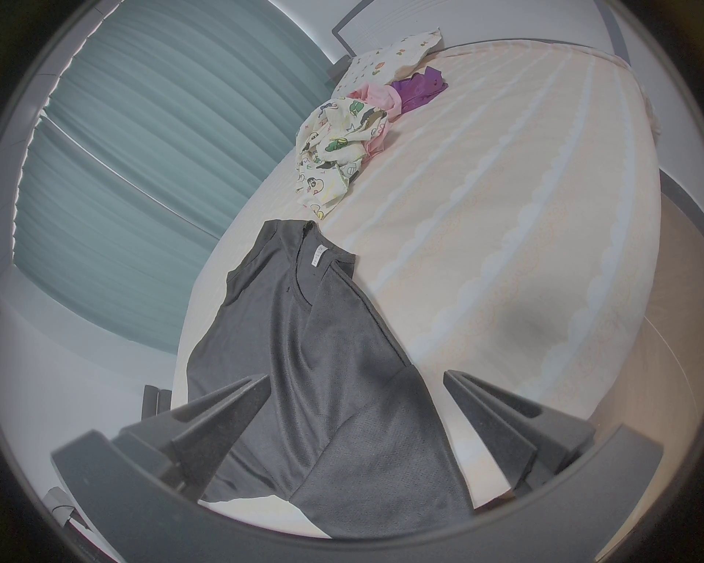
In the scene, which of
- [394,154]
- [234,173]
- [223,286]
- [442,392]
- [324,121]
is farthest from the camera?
[234,173]

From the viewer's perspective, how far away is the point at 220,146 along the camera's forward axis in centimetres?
104.3

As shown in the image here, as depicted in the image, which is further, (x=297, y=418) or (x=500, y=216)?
(x=297, y=418)

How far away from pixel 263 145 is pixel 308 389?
5.467 feet

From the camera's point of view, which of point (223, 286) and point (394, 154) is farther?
point (223, 286)

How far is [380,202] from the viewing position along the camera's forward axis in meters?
0.24

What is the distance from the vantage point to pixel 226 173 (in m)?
1.18

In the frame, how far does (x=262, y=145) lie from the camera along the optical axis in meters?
1.19

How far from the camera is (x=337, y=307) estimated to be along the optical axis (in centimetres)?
19.5

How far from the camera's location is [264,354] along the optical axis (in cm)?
24.7

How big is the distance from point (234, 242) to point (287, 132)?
3.653ft

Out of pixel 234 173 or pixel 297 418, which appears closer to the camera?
pixel 297 418

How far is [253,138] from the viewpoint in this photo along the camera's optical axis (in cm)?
112.8

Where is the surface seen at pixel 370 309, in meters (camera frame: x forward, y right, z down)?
(0.172, 0.017, 0.026)

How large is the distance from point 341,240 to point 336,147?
7.52 inches

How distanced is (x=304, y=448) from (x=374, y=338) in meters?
0.13

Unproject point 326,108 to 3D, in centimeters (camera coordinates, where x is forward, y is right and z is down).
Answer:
(27.4, -4.7, -31.7)

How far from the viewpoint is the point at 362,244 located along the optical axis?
0.746 ft

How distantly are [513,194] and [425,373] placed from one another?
179 mm

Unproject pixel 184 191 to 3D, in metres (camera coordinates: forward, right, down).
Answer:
(1.079, -1.280, -0.693)

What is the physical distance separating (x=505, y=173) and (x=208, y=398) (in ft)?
0.92

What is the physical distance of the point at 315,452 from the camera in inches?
5.42

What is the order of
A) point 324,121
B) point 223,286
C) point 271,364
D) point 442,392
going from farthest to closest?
point 223,286 > point 324,121 > point 271,364 > point 442,392
